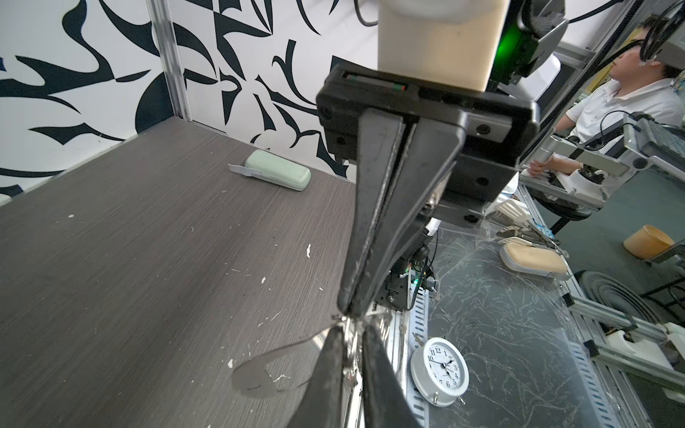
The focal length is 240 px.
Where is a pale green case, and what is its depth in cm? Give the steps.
Location: (279, 171)
Edges: (247, 158), (307, 183)
Span in the image = √((307 − 247)² + (183 − 158)²) = 65 px
Physical span ≈ 17.4 cm
Depth = focal length × physical span ÷ span in the image = 240 × 17.4 ÷ 65 = 64.2 cm
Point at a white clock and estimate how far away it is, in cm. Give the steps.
Location: (439, 364)
Edges: (418, 388), (461, 355)
Span in the image = √((461 − 418)² + (388 − 355)²) = 54 px
Physical span ≈ 9.1 cm
Depth = focal length × physical span ÷ span in the image = 240 × 9.1 ÷ 54 = 40.4 cm
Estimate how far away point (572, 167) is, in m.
1.051
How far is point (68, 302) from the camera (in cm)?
37.0
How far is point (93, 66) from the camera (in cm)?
55.0
